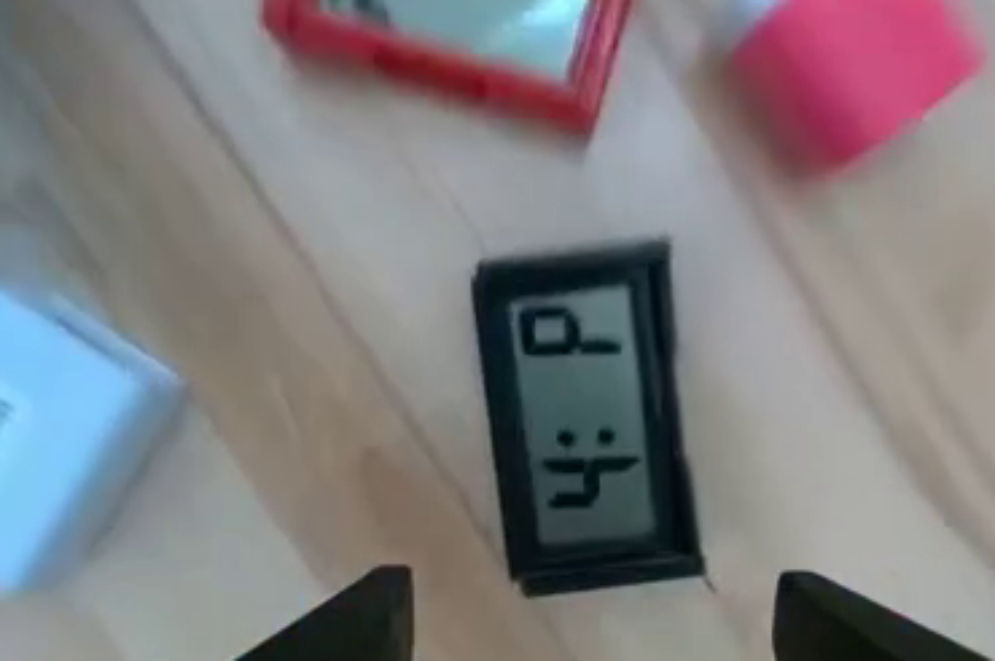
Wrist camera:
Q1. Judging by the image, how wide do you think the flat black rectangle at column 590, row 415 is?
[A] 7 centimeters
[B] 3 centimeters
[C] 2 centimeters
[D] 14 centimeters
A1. [B] 3 centimeters

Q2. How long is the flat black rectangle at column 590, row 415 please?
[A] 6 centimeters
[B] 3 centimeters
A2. [A] 6 centimeters

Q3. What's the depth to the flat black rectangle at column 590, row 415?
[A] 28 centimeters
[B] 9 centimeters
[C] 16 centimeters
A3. [C] 16 centimeters

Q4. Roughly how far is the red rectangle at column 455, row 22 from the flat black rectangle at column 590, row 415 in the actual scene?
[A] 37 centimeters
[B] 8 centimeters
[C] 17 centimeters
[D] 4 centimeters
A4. [B] 8 centimeters

